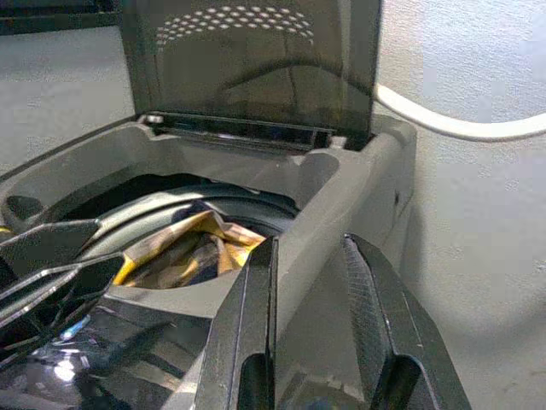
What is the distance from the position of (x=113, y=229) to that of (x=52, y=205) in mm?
94

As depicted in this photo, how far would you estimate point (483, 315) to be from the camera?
1.807ft

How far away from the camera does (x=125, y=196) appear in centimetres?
61.0

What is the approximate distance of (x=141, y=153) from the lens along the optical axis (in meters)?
0.60

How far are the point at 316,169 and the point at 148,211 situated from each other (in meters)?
0.32

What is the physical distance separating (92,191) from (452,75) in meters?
0.57

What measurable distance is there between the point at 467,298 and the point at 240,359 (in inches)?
23.49

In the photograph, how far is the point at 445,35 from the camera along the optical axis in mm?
440

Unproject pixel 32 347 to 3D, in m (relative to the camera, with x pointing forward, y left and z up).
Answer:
(0.162, 0.113, -0.069)

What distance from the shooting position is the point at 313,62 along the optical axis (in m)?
0.42

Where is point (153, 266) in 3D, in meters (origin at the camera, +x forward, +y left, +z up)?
(0.503, 0.174, -0.095)

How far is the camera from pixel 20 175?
1.569ft

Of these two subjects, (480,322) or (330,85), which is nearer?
(330,85)

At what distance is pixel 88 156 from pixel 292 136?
335 mm

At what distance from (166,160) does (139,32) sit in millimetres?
206

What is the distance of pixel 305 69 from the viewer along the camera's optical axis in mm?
432

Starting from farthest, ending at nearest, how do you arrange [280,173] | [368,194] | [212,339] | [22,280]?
[280,173] → [368,194] → [22,280] → [212,339]

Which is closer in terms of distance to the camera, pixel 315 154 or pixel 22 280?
pixel 22 280

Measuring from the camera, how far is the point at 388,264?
0.09m

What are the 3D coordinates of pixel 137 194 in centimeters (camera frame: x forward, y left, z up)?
(63.3, 24.8, 1.2)

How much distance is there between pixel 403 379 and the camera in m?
0.07

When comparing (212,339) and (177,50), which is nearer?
(212,339)

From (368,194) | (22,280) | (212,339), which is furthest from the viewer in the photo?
(368,194)
